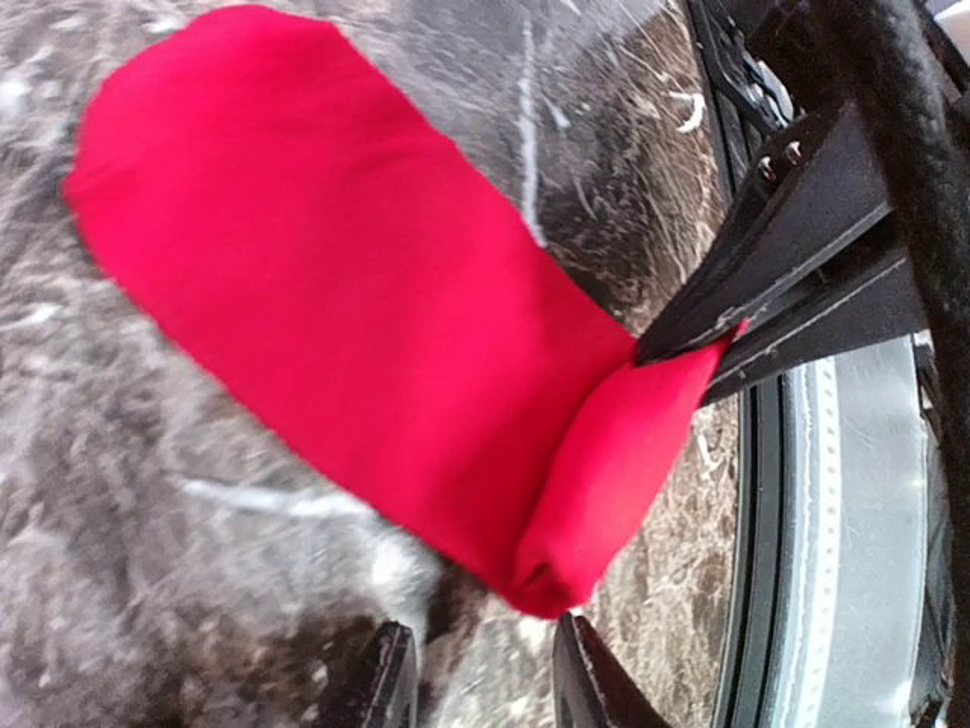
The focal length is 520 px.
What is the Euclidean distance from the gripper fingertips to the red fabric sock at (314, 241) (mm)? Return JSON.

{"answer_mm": 84}

